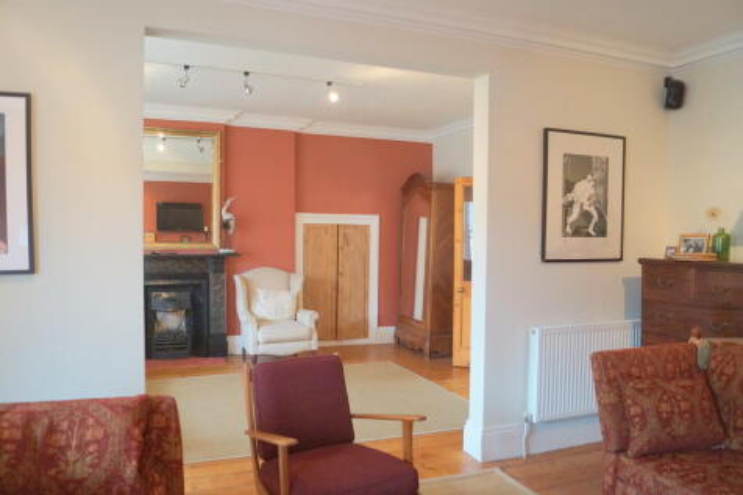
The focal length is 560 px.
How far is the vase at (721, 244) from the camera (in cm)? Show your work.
Edge pixels: (722, 227), (720, 261)
Physical size ≈ 19.4 cm
Size in the image = √((722 − 720)² + (261 − 227)²) = 34 px
Depth = focal length × physical size / size in the image = 560 × 19.4 / 34 = 319.5 cm
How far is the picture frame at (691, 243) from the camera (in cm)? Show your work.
Edge pixels: (678, 243), (709, 243)
Physical size ≈ 19.0 cm
Size in the image = 709 − 678 = 31 px
Depth = focal length × physical size / size in the image = 560 × 19.0 / 31 = 343.2 cm
